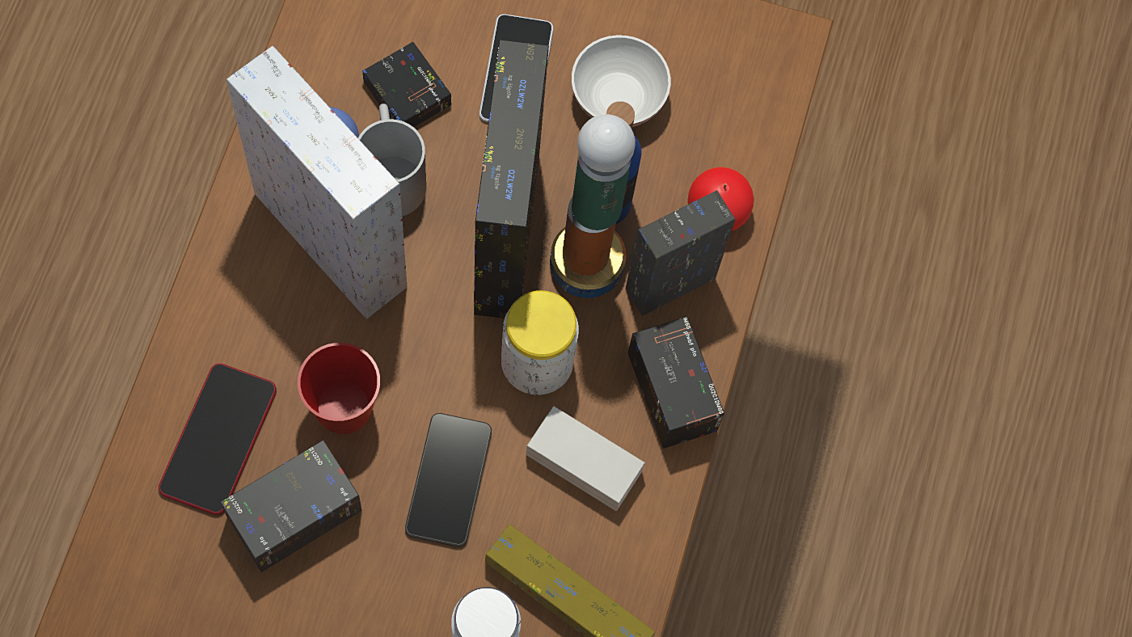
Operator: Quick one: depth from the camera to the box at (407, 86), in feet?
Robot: 7 ft
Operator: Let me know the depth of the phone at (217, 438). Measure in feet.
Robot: 7 ft
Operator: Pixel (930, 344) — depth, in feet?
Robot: 10 ft
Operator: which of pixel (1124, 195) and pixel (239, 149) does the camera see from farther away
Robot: pixel (1124, 195)
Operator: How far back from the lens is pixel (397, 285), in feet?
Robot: 7 ft
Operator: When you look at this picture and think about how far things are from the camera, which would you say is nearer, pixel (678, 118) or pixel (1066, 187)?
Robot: pixel (678, 118)
